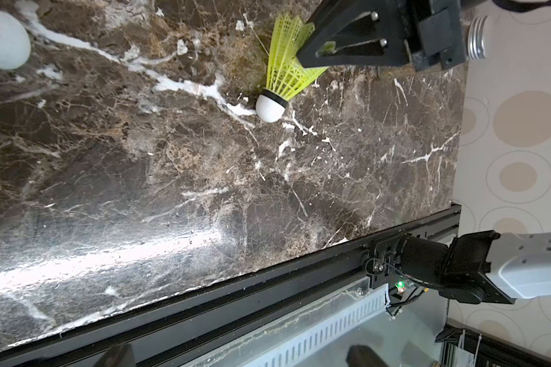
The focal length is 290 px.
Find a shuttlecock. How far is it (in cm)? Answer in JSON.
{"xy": [291, 77], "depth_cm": 25.2}
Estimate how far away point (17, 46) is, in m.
0.15
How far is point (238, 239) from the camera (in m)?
0.29
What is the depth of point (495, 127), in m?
0.64
